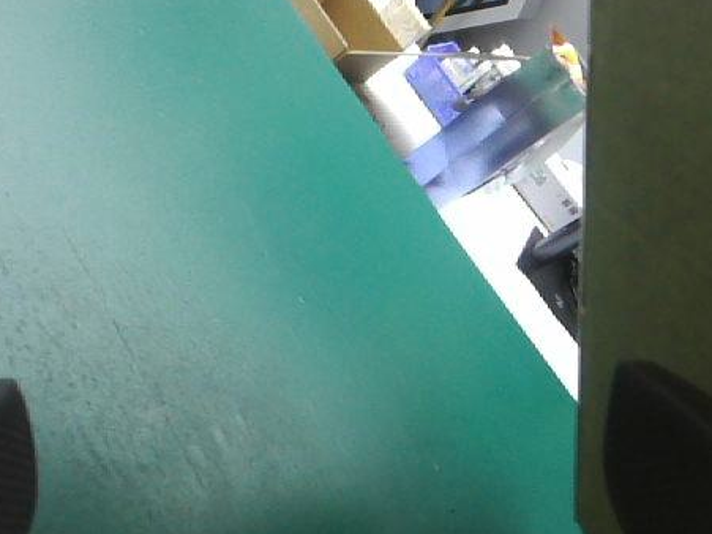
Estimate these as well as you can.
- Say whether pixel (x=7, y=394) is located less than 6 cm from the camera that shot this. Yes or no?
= No
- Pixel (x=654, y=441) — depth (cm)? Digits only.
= 10.8
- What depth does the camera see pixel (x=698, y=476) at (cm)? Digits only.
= 9.8
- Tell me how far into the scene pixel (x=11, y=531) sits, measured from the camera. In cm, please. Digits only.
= 11.1
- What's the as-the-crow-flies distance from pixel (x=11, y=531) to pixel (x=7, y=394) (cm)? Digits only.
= 1.9
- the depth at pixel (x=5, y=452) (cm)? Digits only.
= 10.9
